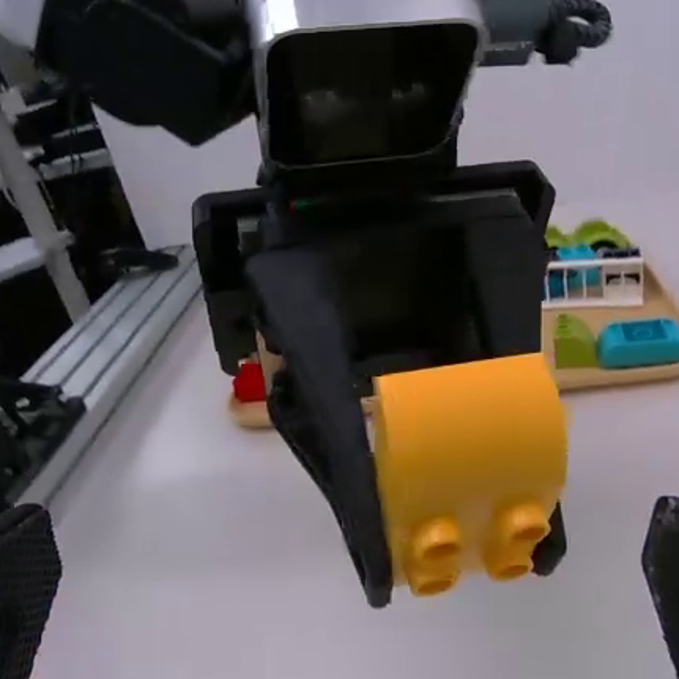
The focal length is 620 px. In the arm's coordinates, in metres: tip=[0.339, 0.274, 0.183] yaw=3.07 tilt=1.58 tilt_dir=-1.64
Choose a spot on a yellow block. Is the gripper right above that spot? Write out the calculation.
Yellow block: pixel (470, 435)
Spot straight below the gripper: below the picture
Offset right in the picture ≈ 0.023 m
Offset up in the picture ≈ 0.020 m
Picture right, in the arm's axes = (cos(yaw), sin(yaw)) = (cos(3.07), sin(3.07)) = (-0.997, 0.072)
Picture up, in the arm's axes = (-sin(yaw), cos(yaw)) = (-0.072, -0.997)
Move = offset right × picture right + offset up × picture up = 0.023 × (-0.997, 0.072) + 0.020 × (-0.072, -0.997) = (-0.024, -0.018) m
Goal = tip + move = (0.339, 0.274) + (-0.024, -0.018) = (0.315, 0.256) m
Length of the move = √((-0.024)² + (-0.018)²) = 0.030 m
Lined up (within 0.02 m)? 0.030 ≥ 0.02, so no
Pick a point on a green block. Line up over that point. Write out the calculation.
Green block: pixel (574, 341)
Spot straight below the gripper: below the picture
Offset right in the picture ≈ 0.135 m
Offset up in the picture ≈ 0.346 m
Picture right, in the arm's axes = (cos(yaw), sin(yaw)) = (cos(3.07), sin(3.07)) = (-0.997, 0.072)
Picture up, in the arm's axes = (-sin(yaw), cos(yaw)) = (-0.072, -0.997)
Move = offset right × picture right + offset up × picture up = 0.135 × (-0.997, 0.072) + 0.346 × (-0.072, -0.997) = (-0.160, -0.335) m
Goal = tip + move = (0.339, 0.274) + (-0.160, -0.335) = (0.179, -0.061) m
Length of the move = √((-0.160)² + (-0.335)²) = 0.371 m
Already lined up (within 0.02 m)? 0.371 ≥ 0.02, so no
